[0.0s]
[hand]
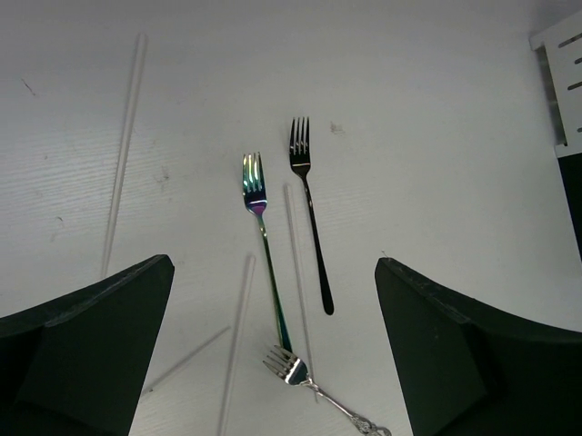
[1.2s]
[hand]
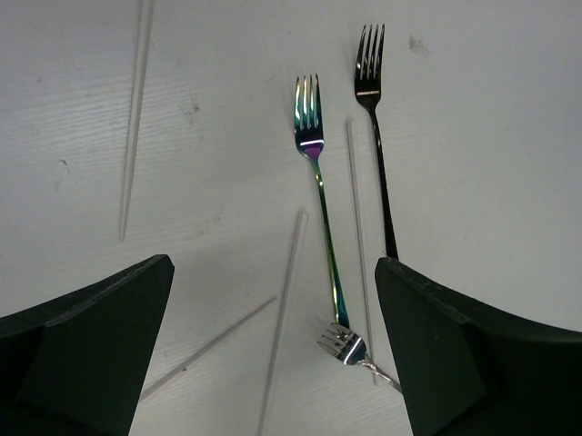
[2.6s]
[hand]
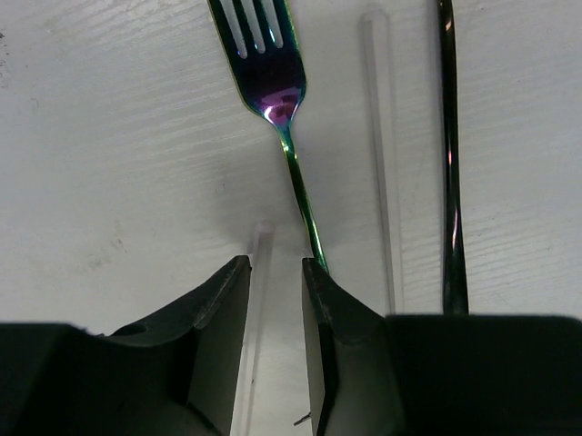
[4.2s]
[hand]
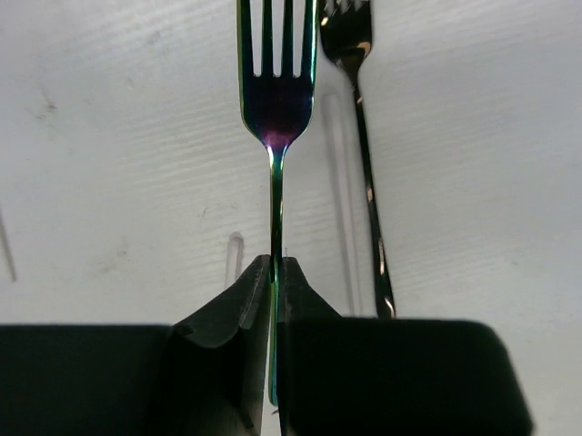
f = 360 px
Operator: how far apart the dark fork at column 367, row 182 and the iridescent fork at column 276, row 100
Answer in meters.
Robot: Roughly 0.084 metres
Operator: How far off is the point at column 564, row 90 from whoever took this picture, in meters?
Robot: Roughly 0.168 metres
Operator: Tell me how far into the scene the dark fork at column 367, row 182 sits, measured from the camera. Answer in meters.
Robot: Roughly 0.185 metres
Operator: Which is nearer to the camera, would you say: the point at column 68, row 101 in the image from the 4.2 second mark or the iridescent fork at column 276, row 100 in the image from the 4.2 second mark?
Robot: The iridescent fork at column 276, row 100 in the image from the 4.2 second mark
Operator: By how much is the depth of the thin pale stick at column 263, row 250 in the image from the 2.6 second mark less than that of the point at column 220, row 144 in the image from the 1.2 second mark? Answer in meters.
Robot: 0.108 metres
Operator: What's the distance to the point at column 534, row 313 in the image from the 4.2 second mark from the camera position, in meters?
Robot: Roughly 0.226 metres
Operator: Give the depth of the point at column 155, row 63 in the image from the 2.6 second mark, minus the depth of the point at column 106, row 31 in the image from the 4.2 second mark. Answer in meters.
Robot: -0.035 metres
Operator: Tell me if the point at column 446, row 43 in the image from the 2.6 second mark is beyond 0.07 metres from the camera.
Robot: Yep
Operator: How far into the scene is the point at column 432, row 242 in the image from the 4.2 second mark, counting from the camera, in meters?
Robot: Roughly 0.201 metres
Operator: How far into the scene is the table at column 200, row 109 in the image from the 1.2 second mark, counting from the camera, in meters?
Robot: Roughly 0.256 metres
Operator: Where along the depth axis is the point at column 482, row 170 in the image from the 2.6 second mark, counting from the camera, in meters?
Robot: Roughly 0.136 metres
